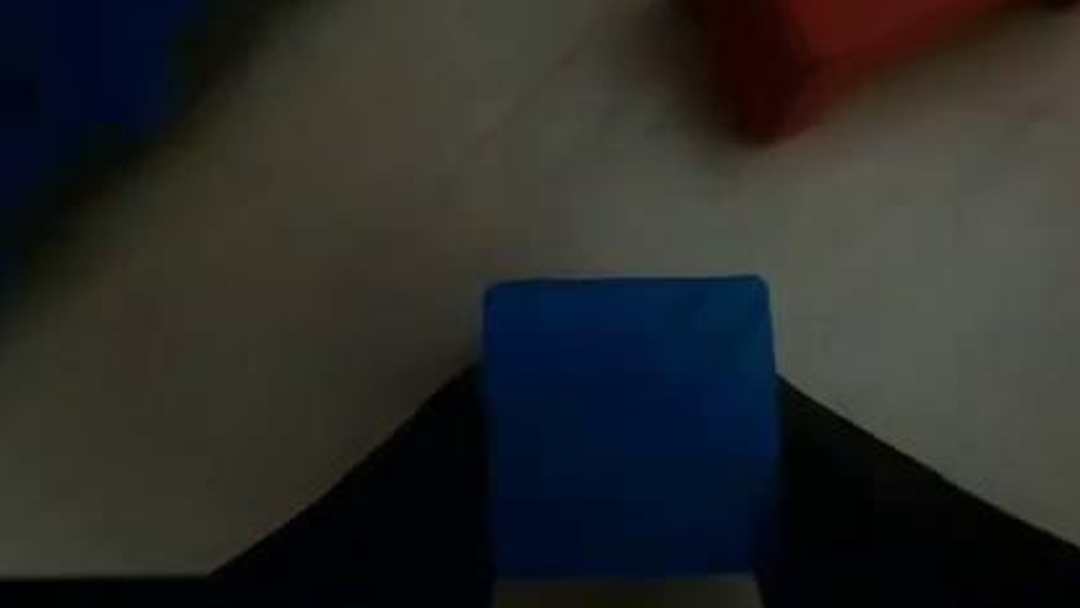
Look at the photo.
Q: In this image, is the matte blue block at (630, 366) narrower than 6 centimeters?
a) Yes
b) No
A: a)
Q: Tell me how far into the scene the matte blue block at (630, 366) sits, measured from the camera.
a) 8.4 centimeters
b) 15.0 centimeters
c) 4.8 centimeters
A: a)
